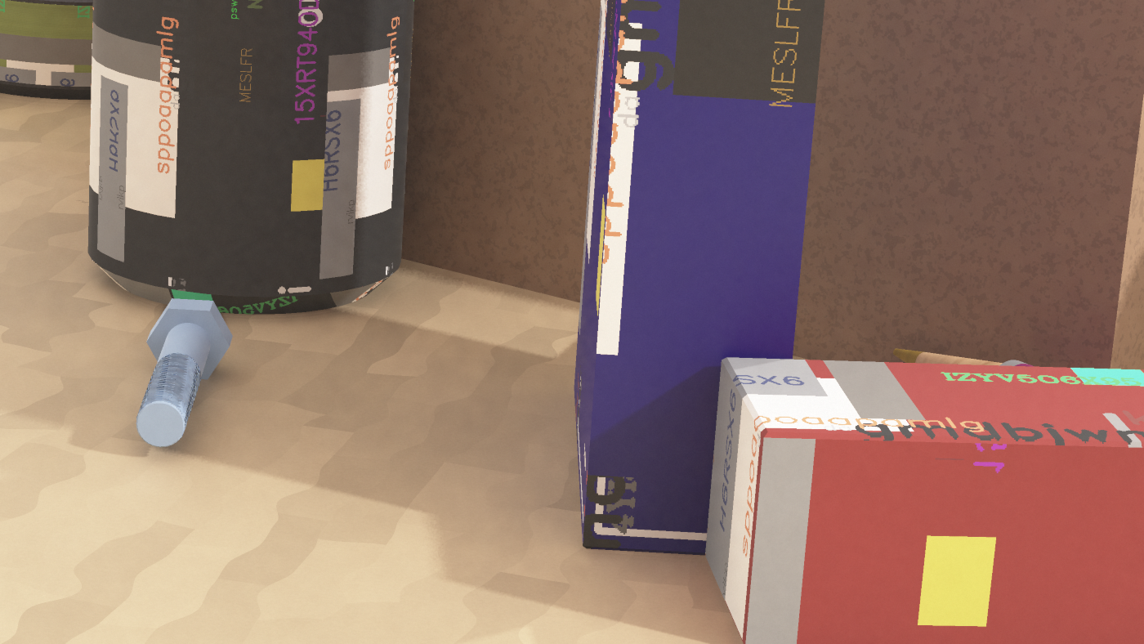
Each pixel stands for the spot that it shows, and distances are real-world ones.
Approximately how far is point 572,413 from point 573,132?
0.328 ft

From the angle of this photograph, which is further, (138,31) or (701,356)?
(138,31)

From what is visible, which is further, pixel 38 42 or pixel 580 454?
pixel 38 42

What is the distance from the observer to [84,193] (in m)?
0.79

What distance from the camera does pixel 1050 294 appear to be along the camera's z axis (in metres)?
0.64

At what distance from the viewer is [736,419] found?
521mm

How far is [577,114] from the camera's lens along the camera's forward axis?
70.3cm

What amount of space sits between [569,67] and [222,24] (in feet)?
0.29

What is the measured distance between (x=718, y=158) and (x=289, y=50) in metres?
0.17

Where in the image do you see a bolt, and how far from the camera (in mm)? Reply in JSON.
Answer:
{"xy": [180, 366], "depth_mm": 601}

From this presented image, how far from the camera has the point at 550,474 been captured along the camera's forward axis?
590 mm

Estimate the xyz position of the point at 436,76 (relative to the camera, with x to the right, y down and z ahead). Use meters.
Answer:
(-0.034, -0.061, 0.724)

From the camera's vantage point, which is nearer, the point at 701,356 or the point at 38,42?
the point at 701,356

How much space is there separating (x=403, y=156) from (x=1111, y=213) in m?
0.17

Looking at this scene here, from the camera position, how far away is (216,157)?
0.67 m

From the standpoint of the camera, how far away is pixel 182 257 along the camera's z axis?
67.6cm

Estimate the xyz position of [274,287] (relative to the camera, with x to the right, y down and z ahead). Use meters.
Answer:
(-0.069, -0.008, 0.678)

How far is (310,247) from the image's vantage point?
2.227ft
